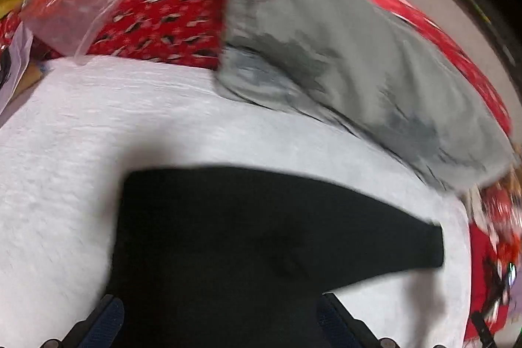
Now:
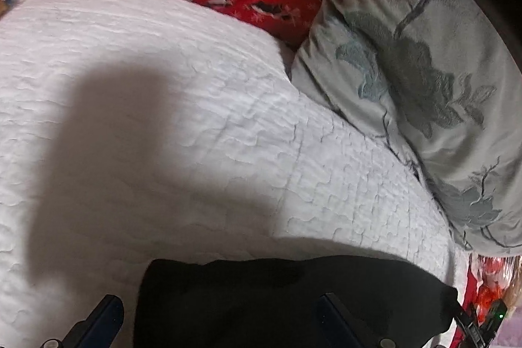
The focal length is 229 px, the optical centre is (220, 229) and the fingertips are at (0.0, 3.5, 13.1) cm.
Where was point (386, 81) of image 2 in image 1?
[275, 68]
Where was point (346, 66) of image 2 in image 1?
[240, 71]
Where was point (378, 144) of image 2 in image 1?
[290, 113]
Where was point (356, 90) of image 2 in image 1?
[254, 83]
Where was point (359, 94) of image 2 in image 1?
[257, 84]
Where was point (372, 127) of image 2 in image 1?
[277, 101]
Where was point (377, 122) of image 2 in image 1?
[279, 97]
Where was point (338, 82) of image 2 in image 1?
[240, 82]
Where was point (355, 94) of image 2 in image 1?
[253, 85]
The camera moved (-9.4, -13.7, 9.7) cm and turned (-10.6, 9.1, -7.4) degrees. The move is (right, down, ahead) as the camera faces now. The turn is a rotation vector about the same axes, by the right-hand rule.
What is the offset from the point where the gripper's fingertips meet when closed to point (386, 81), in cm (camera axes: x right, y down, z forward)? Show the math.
Same point in image 1: (275, 68)
Lens distortion: too large to triangulate
Estimated depth ≈ 15.0 cm
Right of the camera ≈ 17.0 cm
Down from the camera ≈ -15.2 cm
From the fingertips = (right, down, depth) − fingertips = (17.0, -15.2, 15.0) − (0.0, 3.5, 13.1) = (17.0, -18.7, 1.9) cm
Between the fingers? no
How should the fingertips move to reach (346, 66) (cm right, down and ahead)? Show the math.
Same point in image 1: (240, 71)
Lens distortion: too large to triangulate
Estimated depth ≈ 15.0 cm
Right of the camera ≈ 11.9 cm
Down from the camera ≈ -15.4 cm
From the fingertips = (right, down, depth) − fingertips = (11.9, -15.4, 15.0) − (0.0, 3.5, 13.1) = (11.9, -18.9, 1.9) cm
Between the fingers? no
